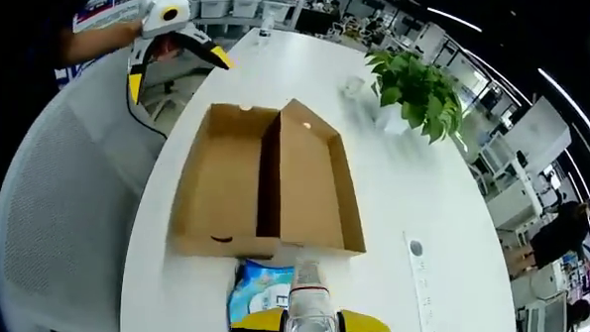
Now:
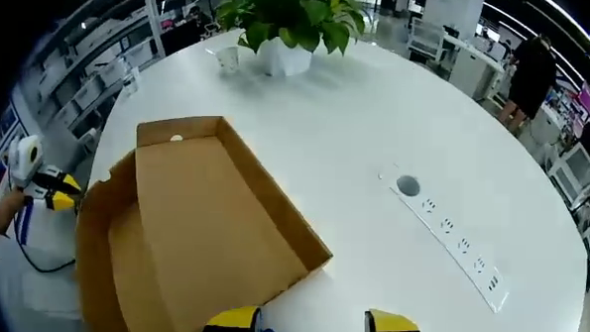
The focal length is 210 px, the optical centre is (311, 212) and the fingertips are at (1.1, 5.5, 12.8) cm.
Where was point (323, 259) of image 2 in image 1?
[358, 250]
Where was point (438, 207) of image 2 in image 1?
[425, 270]
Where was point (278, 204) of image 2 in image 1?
[350, 208]
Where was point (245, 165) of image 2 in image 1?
[340, 174]
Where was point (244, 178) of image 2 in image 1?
[334, 180]
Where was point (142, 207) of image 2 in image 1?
[281, 156]
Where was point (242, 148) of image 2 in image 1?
[344, 163]
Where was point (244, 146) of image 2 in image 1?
[345, 163]
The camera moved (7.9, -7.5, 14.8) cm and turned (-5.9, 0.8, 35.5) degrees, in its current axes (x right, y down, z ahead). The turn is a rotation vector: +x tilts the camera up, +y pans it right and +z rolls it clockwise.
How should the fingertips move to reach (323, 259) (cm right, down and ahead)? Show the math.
Same point in image 1: (358, 250)
Lens distortion: small
Corrected for the turn = (358, 250) rotated by (5.9, -0.8, -35.5) degrees = (362, 196)
Parallax in y = 196 − 259 = -63 px
Pixels from centre = 196 − 212 = -16 px
Depth = (focal length × move down − pixels from centre × move ahead) ÷ parallax = (210 × (-7.5) − (-16) × 14.8) ÷ (-63) = (-1575 − (-236.8)) ÷ (-63) = -1338.2 ÷ (-63) = 21.2 cm
Right of the camera = (x − centre x) × depth ÷ focal length = (323 − 311) × 21.2 ÷ 210 = 1.2 cm
Down from the camera = (y − centre y) × depth ÷ focal length = (259 − 212) × 21.2 ÷ 210 = 4.7 cm
From the fingertips = (right, down, depth) − fingertips = (1.2, 4.7, 21.2) − (1.1, 5.5, 12.8) = (0.1, -0.8, 8.4) cm
Is that point where the fingertips would close? no
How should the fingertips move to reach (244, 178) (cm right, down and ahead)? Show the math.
Same point in image 1: (334, 180)
Lens distortion: too large to triangulate
Depth ≈ 28.4 cm
Right of the camera ≈ -9.5 cm
Down from the camera ≈ -4.7 cm
From the fingertips = (right, down, depth) − fingertips = (-9.5, -4.7, 28.4) − (1.1, 5.5, 12.8) = (-10.6, -10.2, 15.6) cm
Is that point where the fingertips would close? no
